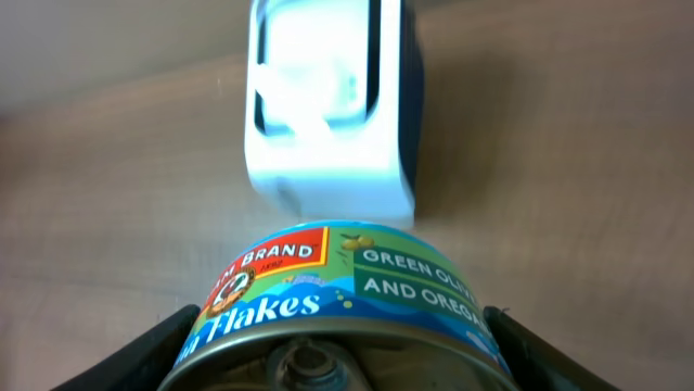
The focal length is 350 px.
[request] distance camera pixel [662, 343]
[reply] 14.0 centimetres.
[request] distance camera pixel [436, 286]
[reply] 7.1 centimetres.
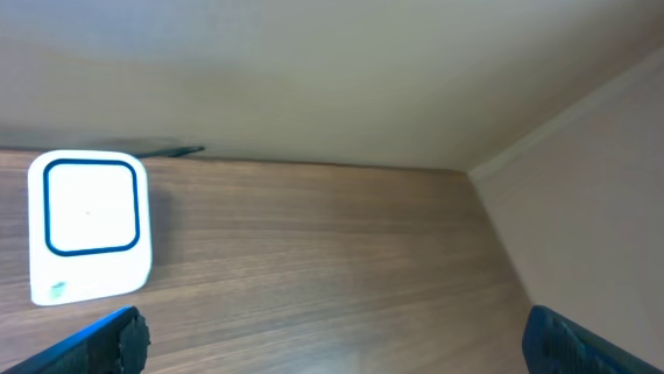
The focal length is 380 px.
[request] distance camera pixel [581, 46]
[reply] 55.8 centimetres.
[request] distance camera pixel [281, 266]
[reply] 49.5 centimetres.
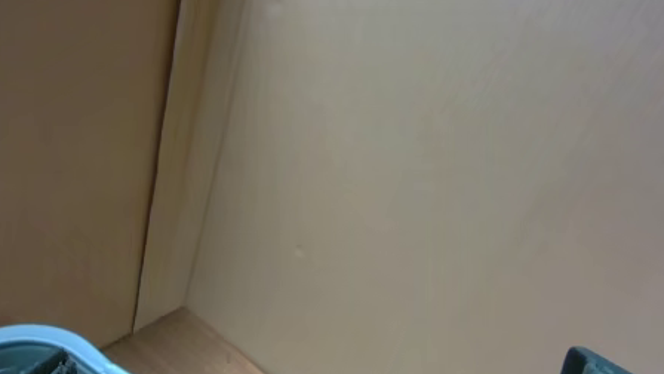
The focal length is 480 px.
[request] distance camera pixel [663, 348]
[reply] 48.9 centimetres.
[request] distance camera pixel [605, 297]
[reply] 50.6 centimetres.
